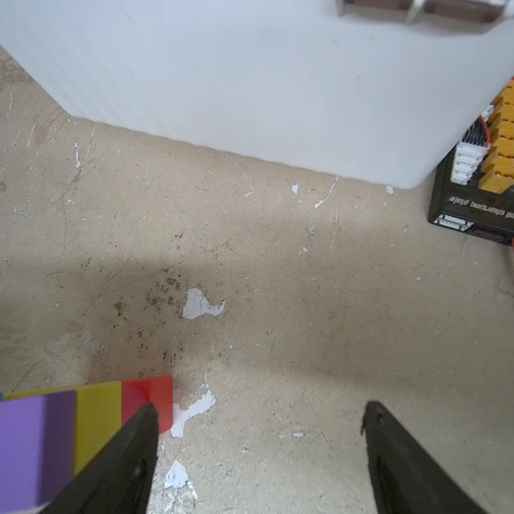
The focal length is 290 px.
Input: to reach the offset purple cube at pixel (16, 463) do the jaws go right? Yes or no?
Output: no
